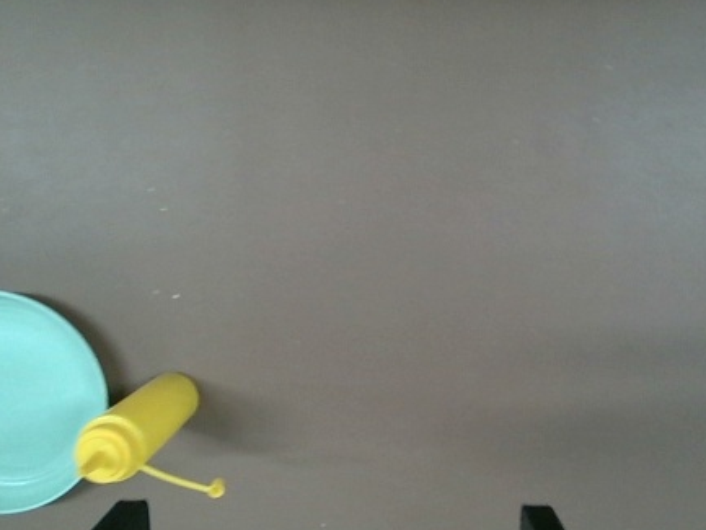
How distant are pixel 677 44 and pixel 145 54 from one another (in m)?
0.456

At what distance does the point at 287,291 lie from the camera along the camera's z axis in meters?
0.559

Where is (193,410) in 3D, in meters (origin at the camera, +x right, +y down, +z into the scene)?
(-0.138, 0.126, 0.549)

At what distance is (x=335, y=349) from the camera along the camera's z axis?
1.841ft

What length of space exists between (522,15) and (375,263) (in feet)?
0.806

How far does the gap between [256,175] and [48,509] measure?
363mm

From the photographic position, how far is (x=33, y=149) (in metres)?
0.561

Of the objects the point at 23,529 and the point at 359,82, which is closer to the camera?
the point at 359,82

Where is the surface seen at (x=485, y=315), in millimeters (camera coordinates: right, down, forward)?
(117, 45, 555)

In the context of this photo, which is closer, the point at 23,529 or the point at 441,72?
the point at 441,72

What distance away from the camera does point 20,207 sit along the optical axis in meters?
0.564

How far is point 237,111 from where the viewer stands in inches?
21.71

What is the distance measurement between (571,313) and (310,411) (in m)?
0.249

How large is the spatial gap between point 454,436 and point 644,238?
9.62 inches

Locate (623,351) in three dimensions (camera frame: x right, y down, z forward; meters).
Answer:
(0.244, 0.078, 0.553)

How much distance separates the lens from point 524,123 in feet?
1.782

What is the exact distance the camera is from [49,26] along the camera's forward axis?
1.814ft

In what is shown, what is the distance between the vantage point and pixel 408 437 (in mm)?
564

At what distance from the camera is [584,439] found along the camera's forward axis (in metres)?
0.559

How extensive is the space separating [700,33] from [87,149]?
21.18 inches
